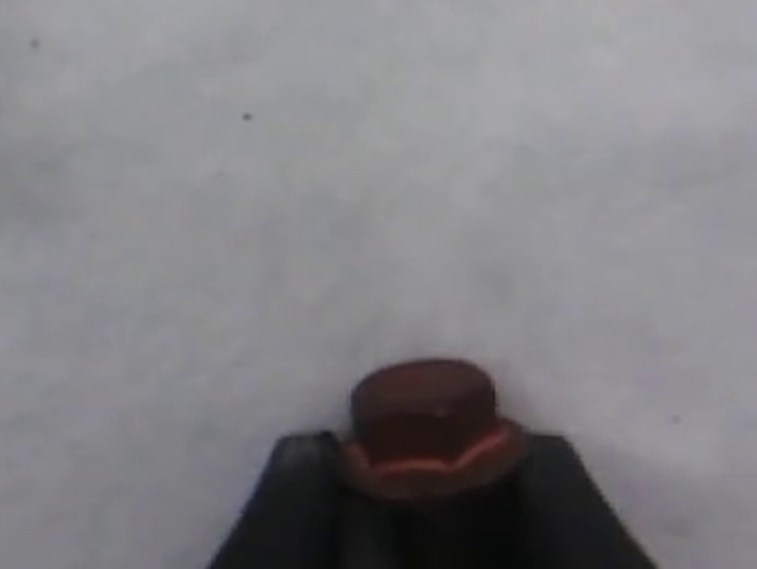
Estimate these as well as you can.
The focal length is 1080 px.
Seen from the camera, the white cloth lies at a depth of 11 centimeters.
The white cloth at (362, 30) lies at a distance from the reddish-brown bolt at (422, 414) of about 4 centimeters.
